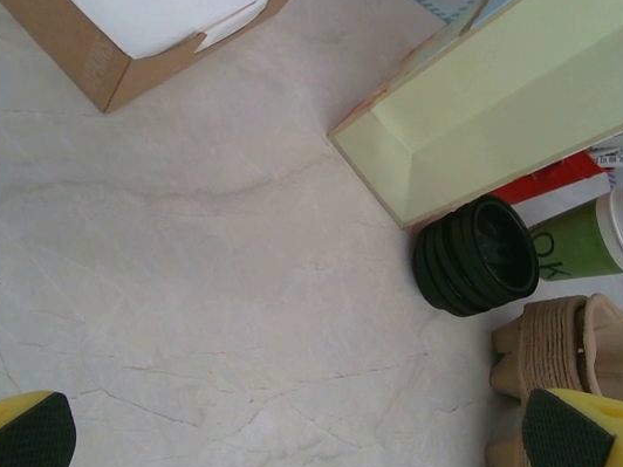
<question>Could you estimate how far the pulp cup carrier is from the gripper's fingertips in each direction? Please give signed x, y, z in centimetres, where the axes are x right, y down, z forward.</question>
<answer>[21.5, 5.3, 27.0]</answer>
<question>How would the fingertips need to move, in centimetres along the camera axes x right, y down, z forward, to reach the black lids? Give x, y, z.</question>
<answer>[14.0, -2.4, 26.0]</answer>
